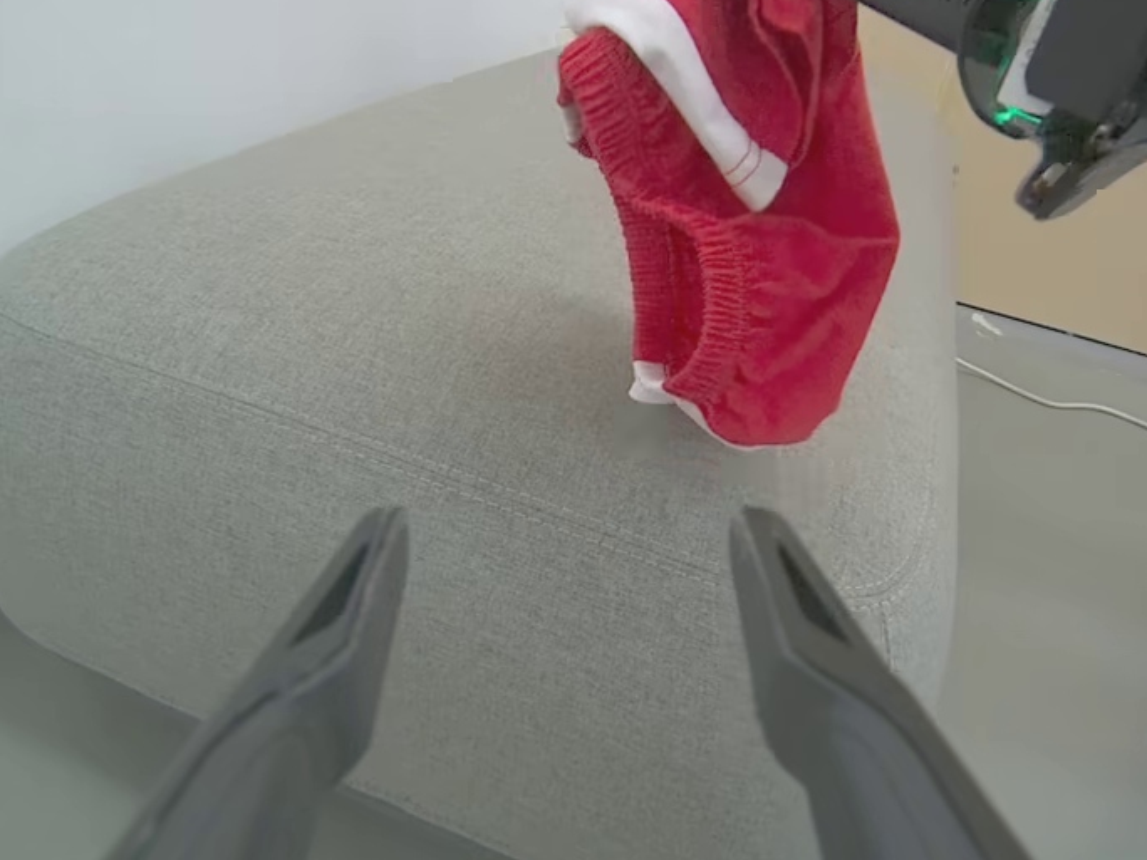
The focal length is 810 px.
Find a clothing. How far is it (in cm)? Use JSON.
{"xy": [713, 79], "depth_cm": 25.5}
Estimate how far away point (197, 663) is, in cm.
43.4
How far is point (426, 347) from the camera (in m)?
0.389
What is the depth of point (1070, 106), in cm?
20.4
